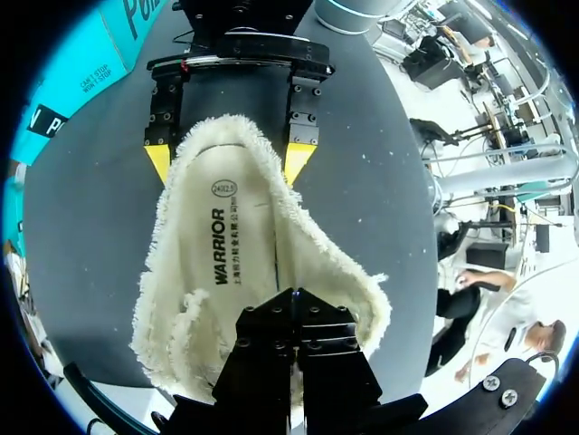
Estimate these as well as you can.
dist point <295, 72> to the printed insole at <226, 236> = 5 in.
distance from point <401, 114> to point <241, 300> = 12 in.
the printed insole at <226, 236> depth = 5 in.
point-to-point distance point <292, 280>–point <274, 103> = 6 in.
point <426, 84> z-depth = 51 in.
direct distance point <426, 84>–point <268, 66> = 90 in.
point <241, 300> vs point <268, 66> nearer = Point <241, 300>.
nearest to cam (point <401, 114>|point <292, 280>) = Point <292, 280>.
